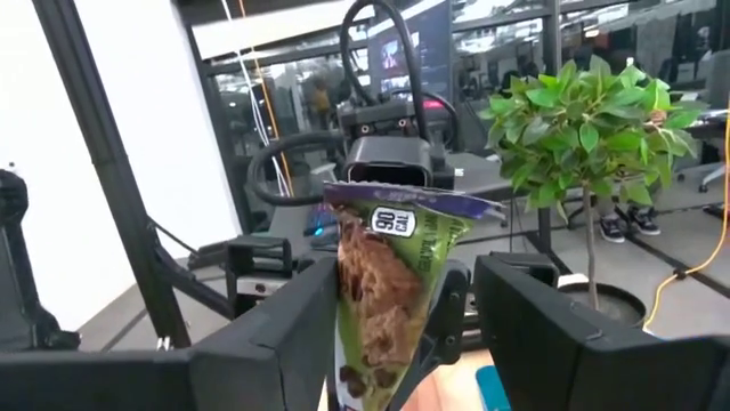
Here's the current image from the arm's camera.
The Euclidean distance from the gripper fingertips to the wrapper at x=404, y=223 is 2.1 cm.
